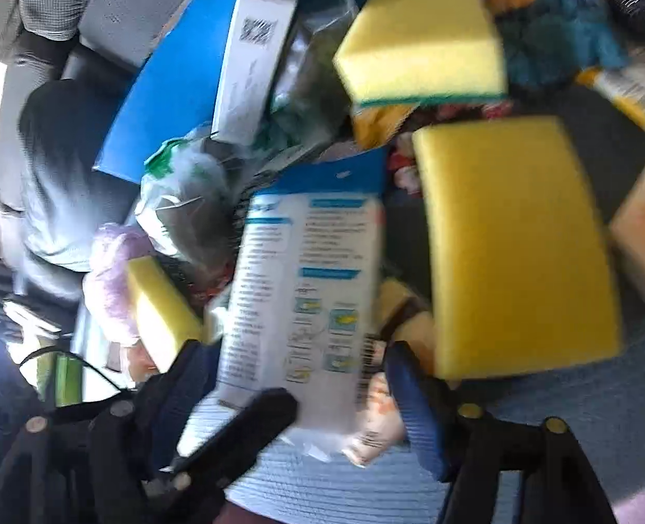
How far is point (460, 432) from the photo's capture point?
0.229ft

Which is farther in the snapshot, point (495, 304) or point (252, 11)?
point (252, 11)

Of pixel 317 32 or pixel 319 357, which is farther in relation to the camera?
pixel 317 32

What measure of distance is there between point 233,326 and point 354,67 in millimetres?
114

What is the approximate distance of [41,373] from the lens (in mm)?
1039

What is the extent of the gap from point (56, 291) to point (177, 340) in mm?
1208

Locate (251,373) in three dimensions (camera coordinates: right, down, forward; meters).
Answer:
(-0.026, 0.042, 0.113)

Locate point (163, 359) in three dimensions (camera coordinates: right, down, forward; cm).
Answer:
(-10.5, 6.6, 18.7)

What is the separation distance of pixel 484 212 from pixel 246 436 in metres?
0.10

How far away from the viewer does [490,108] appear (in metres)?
0.12

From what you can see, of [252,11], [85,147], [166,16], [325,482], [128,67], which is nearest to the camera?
[252,11]

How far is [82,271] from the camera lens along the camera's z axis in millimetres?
800

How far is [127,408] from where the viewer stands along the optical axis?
6.7 cm

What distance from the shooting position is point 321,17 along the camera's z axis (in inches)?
5.07

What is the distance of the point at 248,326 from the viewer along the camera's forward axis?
0.394 feet

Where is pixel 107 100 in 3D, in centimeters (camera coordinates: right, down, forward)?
(-40.8, -31.7, 45.5)

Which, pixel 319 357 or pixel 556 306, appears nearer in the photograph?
pixel 556 306

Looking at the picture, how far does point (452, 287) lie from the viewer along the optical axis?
0.09 metres

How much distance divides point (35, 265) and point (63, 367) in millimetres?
383

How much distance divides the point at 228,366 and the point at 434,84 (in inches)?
5.34

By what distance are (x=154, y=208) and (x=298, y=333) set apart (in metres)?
0.11

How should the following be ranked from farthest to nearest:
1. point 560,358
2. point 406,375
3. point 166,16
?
1. point 166,16
2. point 406,375
3. point 560,358

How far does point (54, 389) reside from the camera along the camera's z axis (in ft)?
2.82
